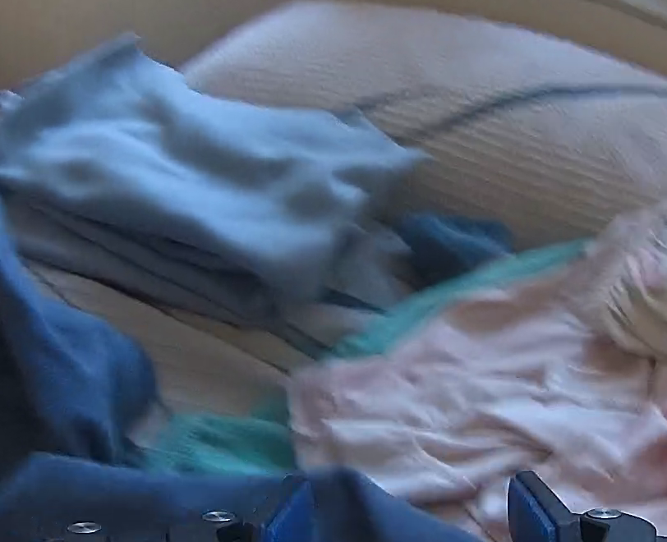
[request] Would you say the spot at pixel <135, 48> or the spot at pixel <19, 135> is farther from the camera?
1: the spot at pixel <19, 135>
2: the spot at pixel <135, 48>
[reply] 2
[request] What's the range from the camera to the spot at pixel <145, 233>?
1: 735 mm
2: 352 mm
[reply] 2
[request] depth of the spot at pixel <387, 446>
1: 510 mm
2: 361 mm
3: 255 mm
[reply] 3
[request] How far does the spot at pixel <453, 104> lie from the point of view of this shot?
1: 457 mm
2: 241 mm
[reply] 1
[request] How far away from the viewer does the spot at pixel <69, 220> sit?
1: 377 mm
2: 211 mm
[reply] 1
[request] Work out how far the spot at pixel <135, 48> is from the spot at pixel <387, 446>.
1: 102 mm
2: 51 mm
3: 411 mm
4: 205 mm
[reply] 3
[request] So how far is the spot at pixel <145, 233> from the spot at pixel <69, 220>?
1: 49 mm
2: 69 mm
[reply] 2
